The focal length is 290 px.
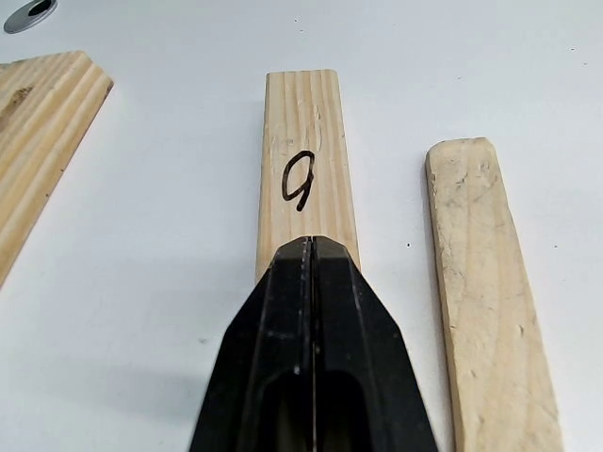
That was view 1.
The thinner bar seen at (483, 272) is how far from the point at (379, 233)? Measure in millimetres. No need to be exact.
41 mm
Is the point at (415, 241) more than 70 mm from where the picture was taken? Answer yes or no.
yes
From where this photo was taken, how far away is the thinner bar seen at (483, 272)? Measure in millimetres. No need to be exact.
102 mm
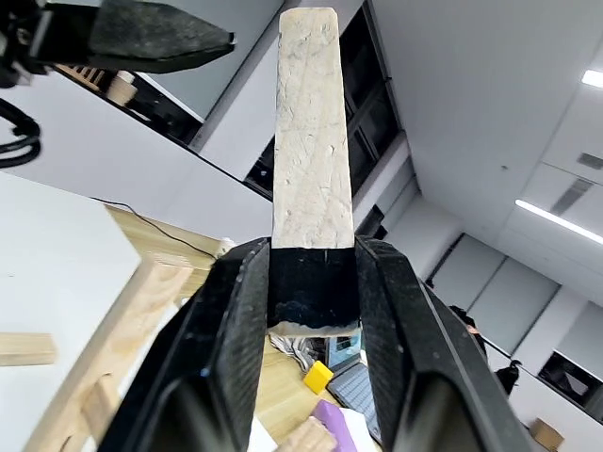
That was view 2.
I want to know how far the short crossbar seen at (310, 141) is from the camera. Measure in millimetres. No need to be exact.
109 mm
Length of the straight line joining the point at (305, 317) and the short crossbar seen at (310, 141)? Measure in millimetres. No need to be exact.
65 mm
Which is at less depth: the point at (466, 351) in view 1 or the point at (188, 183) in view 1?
the point at (466, 351) in view 1
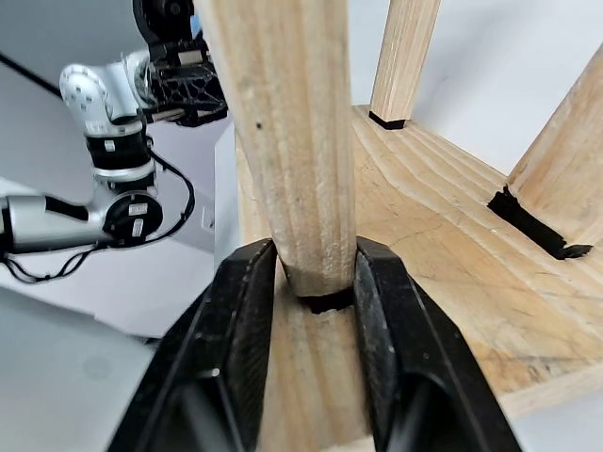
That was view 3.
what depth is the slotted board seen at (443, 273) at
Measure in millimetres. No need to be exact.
106 mm
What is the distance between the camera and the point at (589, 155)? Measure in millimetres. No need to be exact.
96 mm
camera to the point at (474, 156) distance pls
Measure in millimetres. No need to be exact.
194 mm
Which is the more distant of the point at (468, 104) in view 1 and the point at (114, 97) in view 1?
the point at (114, 97) in view 1
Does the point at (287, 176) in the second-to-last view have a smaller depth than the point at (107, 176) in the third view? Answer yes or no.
yes
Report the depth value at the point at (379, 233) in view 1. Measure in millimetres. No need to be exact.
124 mm
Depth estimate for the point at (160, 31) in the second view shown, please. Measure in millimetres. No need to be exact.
124 mm
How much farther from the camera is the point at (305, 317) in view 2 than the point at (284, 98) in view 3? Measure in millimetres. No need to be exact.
32 mm
